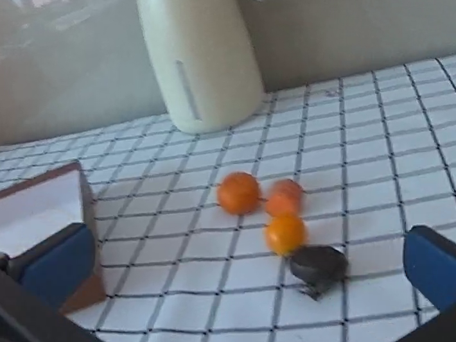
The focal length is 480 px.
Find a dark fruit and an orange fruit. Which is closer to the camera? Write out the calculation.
Dark fruit: pixel (318, 264), depth ~ 30.4 cm
Orange fruit: pixel (286, 232), depth ~ 34.6 cm
Depths: 30.4 < 34.6
Closer: dark fruit
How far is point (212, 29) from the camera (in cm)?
56.6
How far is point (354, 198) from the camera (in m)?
0.399
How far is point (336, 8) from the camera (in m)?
0.637
